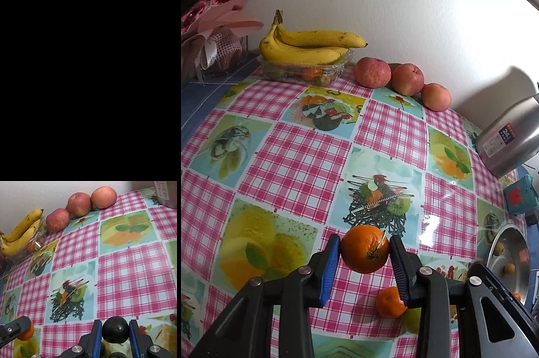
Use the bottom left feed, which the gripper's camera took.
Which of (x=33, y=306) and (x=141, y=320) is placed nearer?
(x=141, y=320)

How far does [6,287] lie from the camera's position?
42.5 centimetres

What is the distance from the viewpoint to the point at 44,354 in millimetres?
202

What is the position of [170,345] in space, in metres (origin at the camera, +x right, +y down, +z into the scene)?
(0.094, 0.088, 0.118)

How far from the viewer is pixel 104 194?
12.61 inches

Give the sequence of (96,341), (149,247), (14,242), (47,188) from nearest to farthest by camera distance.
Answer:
(96,341) < (149,247) < (47,188) < (14,242)

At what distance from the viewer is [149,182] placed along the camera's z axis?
1.045 feet

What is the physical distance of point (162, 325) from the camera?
0.449ft

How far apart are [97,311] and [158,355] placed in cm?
14.1

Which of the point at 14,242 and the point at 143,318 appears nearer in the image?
the point at 143,318

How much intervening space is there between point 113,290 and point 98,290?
0.089ft

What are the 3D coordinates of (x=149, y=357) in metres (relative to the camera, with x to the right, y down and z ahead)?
(0.035, 0.052, 0.061)

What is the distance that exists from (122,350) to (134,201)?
345mm

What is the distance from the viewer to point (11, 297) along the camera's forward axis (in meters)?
0.370

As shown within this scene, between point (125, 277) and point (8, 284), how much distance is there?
412 mm

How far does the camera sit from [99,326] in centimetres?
10.1

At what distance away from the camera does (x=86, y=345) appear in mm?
81

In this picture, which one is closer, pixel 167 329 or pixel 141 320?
pixel 167 329

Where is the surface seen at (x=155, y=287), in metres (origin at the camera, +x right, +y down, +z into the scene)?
(0.092, 0.024, 0.168)

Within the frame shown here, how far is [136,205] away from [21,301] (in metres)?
0.384

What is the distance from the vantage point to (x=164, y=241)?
0.200m

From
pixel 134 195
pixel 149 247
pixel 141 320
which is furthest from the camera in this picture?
pixel 134 195

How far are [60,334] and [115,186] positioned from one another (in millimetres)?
413
